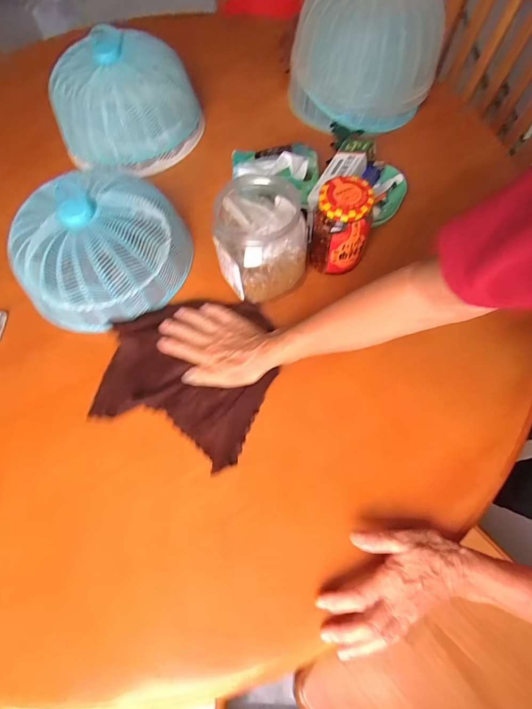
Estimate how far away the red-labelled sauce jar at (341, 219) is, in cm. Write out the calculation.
Edges: (348, 176), (334, 274)
Physical span ≈ 13.2 cm
Span in pixels = √((348 - 334)² + (274 - 176)²) = 99 px
Focal length ≈ 370 px
Distance = focal length · physical span / span in pixels = 370 · 13.2 / 99 = 49.3 cm
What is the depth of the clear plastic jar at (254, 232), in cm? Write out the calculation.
Edges: (259, 175), (259, 302)
Physical span ≈ 16.2 cm
Span in pixels = 302 - 175 = 127 px
Distance = focal length · physical span / span in pixels = 370 · 16.2 / 127 = 47.2 cm
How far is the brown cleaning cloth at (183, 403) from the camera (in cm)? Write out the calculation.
Edges: (113, 329), (264, 398)
Physical span ≈ 21.6 cm
Span in pixels = √((264 - 113)² + (398 - 329)²) = 166 px
Distance = focal length · physical span / span in pixels = 370 · 21.6 / 166 = 48.1 cm
